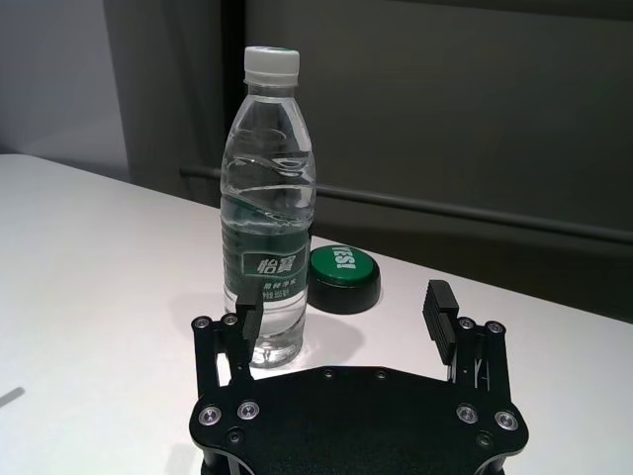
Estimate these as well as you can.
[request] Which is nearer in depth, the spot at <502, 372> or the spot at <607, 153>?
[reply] The spot at <502, 372>
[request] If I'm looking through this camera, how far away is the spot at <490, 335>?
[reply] 13.9 cm
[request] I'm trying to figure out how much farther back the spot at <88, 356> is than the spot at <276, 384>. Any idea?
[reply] 18.4 cm
